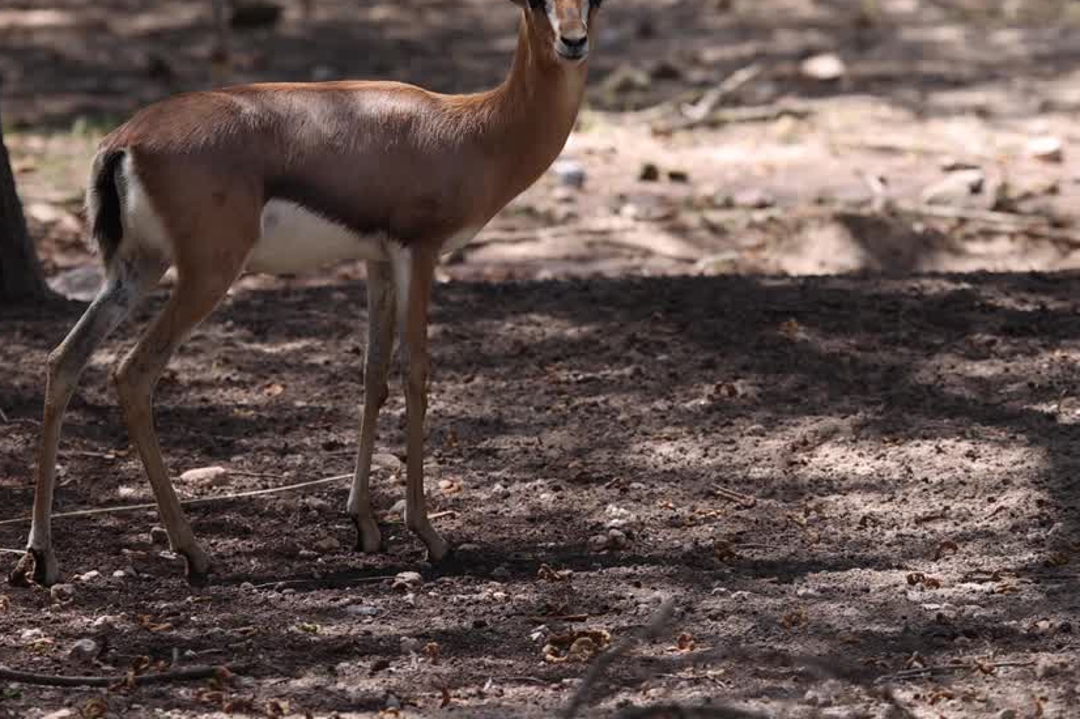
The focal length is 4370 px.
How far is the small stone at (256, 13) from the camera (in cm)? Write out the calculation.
Edge pixels: (228, 15), (284, 12)
Actual size ≈ 28.9 cm
Apparent size = √((284 − 228)² + (15 − 12)²) = 56 px
Distance from the camera = focal length × actual size / apparent size = 4370 × 28.9 / 56 = 2255.2 cm
